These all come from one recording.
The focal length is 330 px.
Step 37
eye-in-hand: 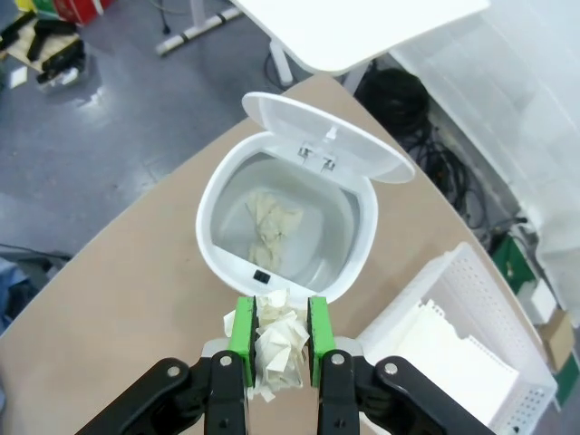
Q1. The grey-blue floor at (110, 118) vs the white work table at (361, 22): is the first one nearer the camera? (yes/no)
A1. No

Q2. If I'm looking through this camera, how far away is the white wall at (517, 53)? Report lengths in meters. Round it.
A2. 0.9

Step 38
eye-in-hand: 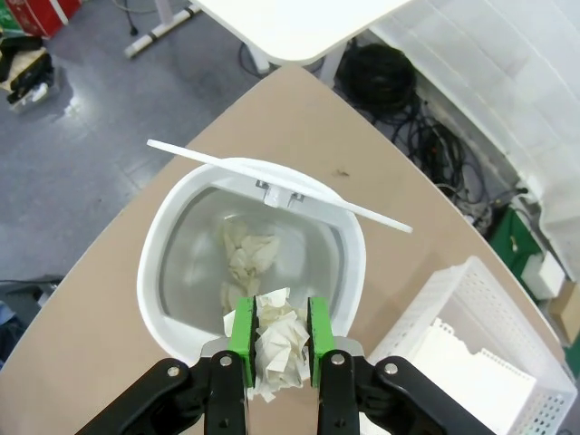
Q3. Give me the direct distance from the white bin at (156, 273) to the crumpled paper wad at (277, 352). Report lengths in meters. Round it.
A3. 0.1

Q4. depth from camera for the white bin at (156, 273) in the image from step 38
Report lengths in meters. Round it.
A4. 0.2

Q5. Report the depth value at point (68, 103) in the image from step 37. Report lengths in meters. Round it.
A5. 1.3

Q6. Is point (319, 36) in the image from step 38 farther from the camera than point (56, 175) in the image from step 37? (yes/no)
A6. No

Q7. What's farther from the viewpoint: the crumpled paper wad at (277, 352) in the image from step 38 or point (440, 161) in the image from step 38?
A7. point (440, 161) in the image from step 38

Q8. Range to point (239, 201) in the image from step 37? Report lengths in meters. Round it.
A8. 0.4

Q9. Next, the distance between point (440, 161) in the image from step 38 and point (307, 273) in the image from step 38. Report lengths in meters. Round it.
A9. 1.3

